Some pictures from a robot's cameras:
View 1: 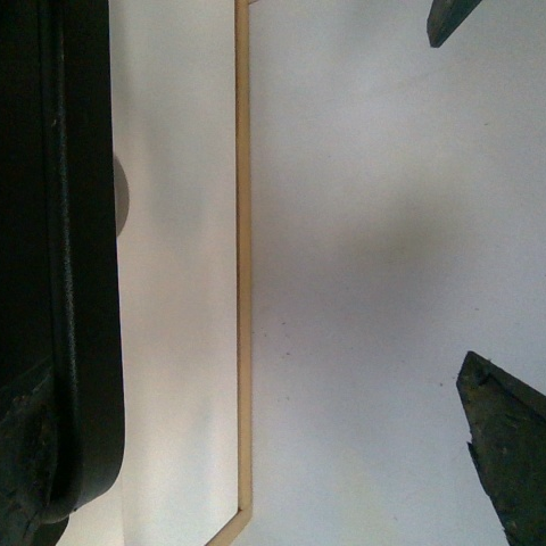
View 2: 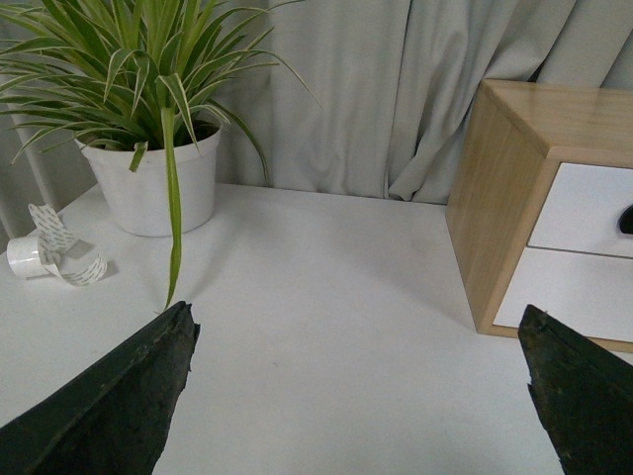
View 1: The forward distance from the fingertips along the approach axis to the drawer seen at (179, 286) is 8.6 cm.
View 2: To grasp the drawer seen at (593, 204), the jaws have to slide right.
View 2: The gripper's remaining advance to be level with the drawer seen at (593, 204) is 20.9 cm.
